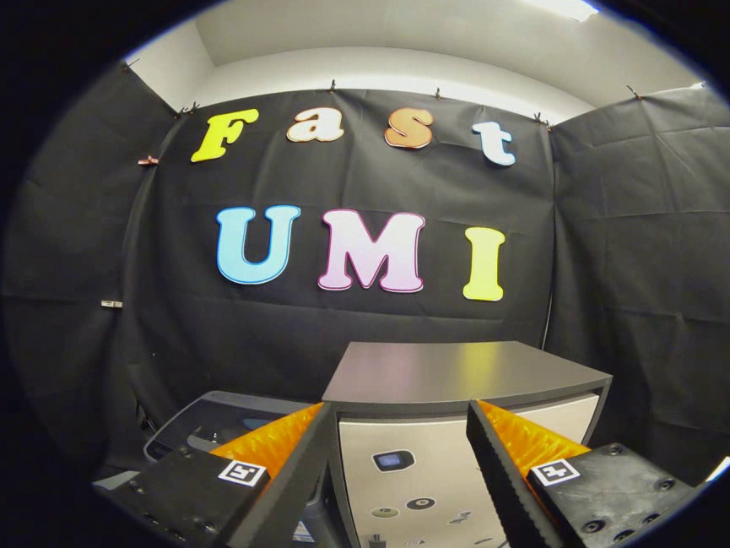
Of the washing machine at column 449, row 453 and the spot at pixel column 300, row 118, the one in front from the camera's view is the washing machine at column 449, row 453.
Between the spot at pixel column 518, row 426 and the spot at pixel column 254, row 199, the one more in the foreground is the spot at pixel column 518, row 426.
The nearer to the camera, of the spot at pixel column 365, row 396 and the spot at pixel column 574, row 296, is the spot at pixel column 365, row 396.
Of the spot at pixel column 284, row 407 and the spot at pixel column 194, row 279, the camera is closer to the spot at pixel column 284, row 407.
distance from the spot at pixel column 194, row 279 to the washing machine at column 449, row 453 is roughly 1021 millimetres
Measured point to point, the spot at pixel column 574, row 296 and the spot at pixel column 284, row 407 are 997 millimetres apart.
